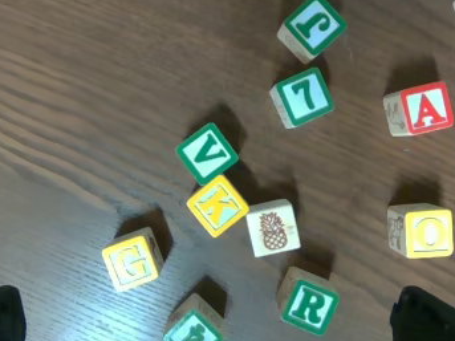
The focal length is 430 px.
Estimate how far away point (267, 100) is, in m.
0.30
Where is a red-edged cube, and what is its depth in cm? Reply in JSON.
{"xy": [418, 106], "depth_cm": 27.1}
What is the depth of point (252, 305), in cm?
30.8
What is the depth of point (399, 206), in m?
0.30
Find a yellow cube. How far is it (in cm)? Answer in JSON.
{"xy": [218, 206], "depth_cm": 27.6}
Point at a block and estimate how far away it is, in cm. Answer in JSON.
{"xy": [315, 25], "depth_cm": 27.2}
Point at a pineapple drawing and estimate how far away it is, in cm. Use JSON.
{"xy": [273, 232], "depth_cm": 27.5}
